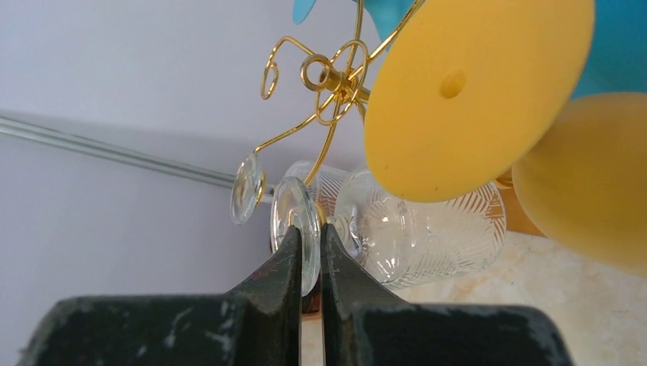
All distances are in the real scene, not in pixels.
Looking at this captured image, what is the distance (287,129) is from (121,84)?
12.03 inches

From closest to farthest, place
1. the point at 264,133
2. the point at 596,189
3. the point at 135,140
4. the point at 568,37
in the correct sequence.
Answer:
the point at 568,37
the point at 596,189
the point at 264,133
the point at 135,140

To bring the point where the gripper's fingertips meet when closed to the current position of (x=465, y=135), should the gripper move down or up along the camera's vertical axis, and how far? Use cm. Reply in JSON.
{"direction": "up", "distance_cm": 3.4}

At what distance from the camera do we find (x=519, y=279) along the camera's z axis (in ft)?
1.292

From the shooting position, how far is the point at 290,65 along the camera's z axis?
0.495 metres

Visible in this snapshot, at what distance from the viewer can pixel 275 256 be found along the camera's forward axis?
0.104 m

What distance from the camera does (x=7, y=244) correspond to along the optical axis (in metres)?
0.681

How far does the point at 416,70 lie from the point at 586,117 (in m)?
0.069

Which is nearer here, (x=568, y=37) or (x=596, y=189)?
(x=568, y=37)

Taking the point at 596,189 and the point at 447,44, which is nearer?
the point at 447,44

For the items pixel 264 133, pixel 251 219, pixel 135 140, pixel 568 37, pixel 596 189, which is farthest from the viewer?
pixel 251 219

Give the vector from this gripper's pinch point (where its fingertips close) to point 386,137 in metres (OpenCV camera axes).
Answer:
(0.026, -0.037, -0.035)

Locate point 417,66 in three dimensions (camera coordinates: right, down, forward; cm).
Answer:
(3.2, -4.0, 11.1)

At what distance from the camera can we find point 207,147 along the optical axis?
0.780 m

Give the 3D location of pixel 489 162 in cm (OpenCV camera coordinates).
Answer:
(4.0, -0.6, 7.9)

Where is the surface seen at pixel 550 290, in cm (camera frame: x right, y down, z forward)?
(25.2, 11.7, 36.2)

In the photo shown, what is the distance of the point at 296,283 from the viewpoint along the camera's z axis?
0.273ft

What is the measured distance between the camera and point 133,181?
2.716ft

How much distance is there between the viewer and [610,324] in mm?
311

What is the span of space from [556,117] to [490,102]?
1.8cm

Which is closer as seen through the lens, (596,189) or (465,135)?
(465,135)

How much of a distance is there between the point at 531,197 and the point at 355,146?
0.570 meters

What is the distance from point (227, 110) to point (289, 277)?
1.955 ft

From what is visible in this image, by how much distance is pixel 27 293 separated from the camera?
2.220ft

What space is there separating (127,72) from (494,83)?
61.5 cm

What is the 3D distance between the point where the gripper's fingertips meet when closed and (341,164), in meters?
0.656

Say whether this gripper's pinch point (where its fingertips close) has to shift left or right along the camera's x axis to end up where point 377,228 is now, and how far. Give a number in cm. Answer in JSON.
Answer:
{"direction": "right", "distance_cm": 3.0}
